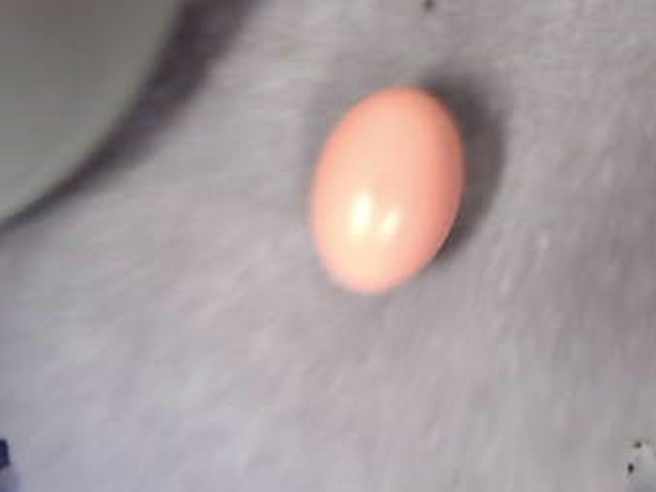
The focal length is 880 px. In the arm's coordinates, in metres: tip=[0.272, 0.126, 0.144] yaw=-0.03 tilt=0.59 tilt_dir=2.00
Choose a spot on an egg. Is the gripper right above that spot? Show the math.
Egg: pixel (385, 194)
Spot straight below the gripper: (452, 449)
Error right in the picture ≈ -0.013 m
Error up in the picture ≈ 0.071 m
Picture right, in the arm's axes = (cos(yaw), sin(yaw)) = (cos(-0.03), sin(-0.03)) = (1.000, -0.030)
Picture up, in the arm's axes = (-sin(yaw), cos(yaw)) = (0.030, 1.000)
Move = error right · picture right + error up · picture up = -0.013 · (1.000, -0.030) + 0.071 · (0.030, 1.000) = (-0.011, 0.071) m
New position = tip + move = (0.272, 0.126) + (-0.011, 0.071) = (0.261, 0.197) m
Length of the move = √((-0.011)² + 0.071²) = 0.072 m
Lined up (within 0.02 m)? 0.072 ≥ 0.02, so no
